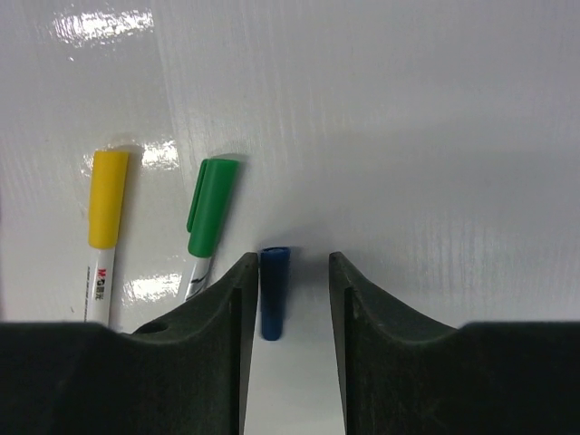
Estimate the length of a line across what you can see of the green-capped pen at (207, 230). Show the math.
Real span ≈ 1.4 cm
Endpoints: (186, 225), (220, 233)
Apparent span = sqrt((220 - 186)^2 + (233 - 225)^2) = 35 px
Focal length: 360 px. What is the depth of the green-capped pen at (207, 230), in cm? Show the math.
Depth = focal length * real span / apparent span = 360 * 1.4 / 35 = 14.4 cm
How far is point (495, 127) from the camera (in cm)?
13.0
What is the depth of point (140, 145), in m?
0.14
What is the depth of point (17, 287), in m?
0.16
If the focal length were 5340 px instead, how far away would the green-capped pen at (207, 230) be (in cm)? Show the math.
Depth = focal length * real span / apparent span = 5340 * 1.4 / 35 = 213.6 cm
